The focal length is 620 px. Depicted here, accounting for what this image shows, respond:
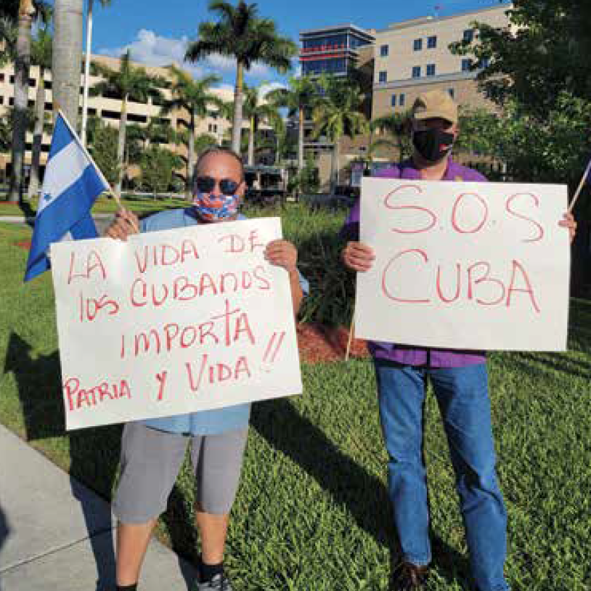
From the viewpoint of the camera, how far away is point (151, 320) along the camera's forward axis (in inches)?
91.1

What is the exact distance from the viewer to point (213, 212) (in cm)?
228

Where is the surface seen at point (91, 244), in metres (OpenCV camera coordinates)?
(-0.75, -0.19, 2.26)

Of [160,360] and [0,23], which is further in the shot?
[0,23]

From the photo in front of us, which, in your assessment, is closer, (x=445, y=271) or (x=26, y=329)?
(x=445, y=271)

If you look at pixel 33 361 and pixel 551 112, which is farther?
pixel 551 112

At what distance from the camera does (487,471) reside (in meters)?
2.35

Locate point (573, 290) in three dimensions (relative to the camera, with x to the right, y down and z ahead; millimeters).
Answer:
(5104, -87, 11352)

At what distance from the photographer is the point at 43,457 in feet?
12.8

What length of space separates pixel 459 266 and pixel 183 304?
1.09 metres

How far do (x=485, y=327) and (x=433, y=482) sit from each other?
1.47 m

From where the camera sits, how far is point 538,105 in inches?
404

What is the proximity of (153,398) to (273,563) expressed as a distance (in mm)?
1045

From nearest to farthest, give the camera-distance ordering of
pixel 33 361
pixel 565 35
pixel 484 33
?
pixel 33 361
pixel 565 35
pixel 484 33

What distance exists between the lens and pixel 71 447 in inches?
158

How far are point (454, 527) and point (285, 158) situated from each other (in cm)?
7486

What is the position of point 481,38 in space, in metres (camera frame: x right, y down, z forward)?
(3.43, -4.76, 11.45)

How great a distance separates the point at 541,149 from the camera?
29.8ft

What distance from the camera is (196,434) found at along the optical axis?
7.45 feet

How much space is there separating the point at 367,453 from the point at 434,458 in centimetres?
42

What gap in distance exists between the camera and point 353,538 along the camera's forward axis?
9.75 feet

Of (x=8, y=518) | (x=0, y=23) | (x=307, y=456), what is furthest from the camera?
(x=0, y=23)

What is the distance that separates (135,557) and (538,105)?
10072mm
